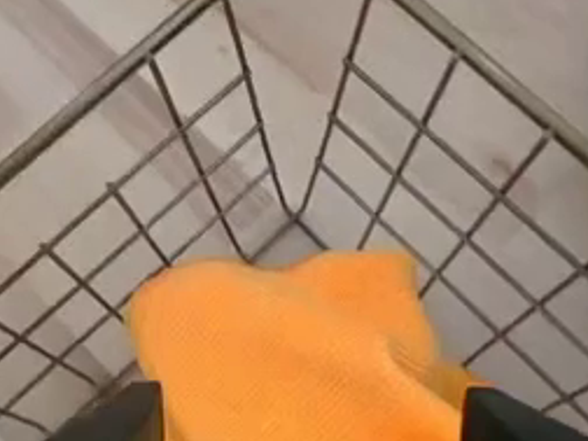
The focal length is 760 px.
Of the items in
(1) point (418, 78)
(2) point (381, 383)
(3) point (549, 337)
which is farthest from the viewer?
(1) point (418, 78)

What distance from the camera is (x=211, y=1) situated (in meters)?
0.190

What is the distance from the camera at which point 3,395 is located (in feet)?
0.935

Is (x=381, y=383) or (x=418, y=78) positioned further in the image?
(x=418, y=78)

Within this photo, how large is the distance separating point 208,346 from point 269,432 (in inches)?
1.17

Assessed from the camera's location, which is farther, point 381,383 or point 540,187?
point 540,187

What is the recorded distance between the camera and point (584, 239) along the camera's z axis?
30.1cm

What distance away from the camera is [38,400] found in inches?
11.18

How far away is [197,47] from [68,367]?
0.476 ft

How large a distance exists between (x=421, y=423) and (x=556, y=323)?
10.9 cm

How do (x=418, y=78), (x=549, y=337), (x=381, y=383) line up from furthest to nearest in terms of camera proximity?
(x=418, y=78) > (x=549, y=337) > (x=381, y=383)

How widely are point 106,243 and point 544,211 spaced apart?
0.574ft

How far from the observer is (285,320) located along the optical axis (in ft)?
0.677

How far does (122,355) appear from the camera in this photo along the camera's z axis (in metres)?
0.289

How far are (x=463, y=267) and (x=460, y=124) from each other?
0.197 ft

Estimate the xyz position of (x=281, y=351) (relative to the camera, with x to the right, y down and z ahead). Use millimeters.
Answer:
(-4, 36, 204)

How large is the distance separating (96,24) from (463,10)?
158 millimetres

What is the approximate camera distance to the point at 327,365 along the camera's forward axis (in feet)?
0.658

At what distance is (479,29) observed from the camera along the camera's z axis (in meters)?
0.331

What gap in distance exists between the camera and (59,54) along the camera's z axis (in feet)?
1.081

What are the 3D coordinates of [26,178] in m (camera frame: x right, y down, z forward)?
(-0.112, -0.017, 0.312)

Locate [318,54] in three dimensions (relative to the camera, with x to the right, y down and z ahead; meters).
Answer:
(0.010, -0.069, 0.328)

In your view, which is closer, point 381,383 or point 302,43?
point 381,383
